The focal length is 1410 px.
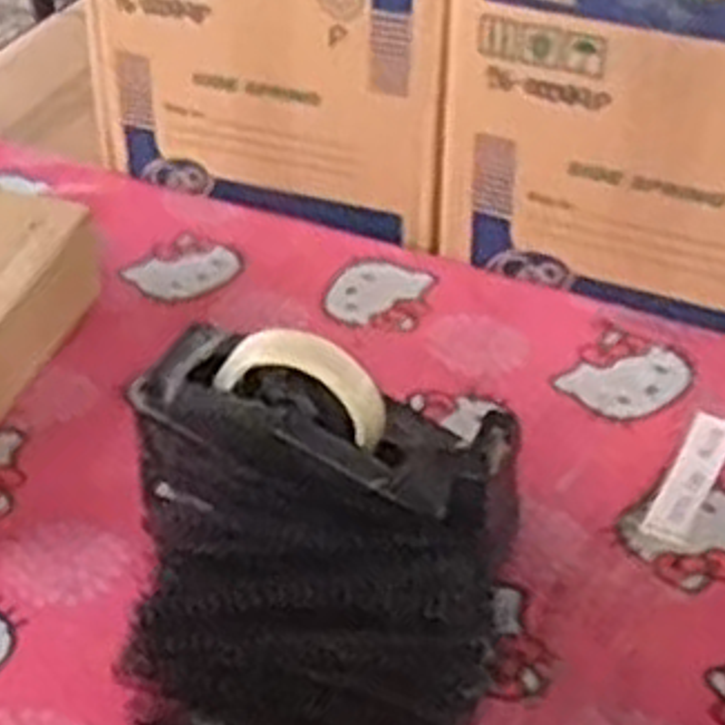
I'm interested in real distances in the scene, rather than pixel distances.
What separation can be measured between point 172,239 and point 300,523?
1.299 feet

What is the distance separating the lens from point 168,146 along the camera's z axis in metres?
1.06

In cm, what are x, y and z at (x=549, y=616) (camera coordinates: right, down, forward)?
(9.7, 13.2, 75.2)

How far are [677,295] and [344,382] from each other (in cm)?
30.6

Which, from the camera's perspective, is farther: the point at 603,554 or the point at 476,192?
the point at 476,192

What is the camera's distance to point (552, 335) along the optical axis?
0.94m

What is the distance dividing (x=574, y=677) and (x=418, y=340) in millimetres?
277

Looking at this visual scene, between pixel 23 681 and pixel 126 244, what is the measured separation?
391 millimetres

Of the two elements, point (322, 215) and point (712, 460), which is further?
point (322, 215)

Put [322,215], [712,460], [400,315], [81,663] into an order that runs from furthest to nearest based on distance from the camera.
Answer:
1. [322,215]
2. [400,315]
3. [712,460]
4. [81,663]

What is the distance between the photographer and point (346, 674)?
2.160 feet

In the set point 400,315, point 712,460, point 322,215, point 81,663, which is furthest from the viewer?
point 322,215

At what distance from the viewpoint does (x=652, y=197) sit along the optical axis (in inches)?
35.84

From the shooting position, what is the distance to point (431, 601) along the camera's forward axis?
0.66 m

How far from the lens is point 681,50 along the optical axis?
836 millimetres

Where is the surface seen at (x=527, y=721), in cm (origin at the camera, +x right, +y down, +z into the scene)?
(7.9, 17.4, 70.3)

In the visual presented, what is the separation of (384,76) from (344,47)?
0.03 meters

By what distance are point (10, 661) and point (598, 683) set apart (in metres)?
0.30

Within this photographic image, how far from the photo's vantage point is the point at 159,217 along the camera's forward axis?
3.419ft

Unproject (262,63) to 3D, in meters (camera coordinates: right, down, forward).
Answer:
(-0.071, -0.211, 0.983)

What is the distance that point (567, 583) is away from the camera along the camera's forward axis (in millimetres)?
772

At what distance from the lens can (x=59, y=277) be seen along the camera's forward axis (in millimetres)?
888

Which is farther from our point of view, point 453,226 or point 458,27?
point 453,226
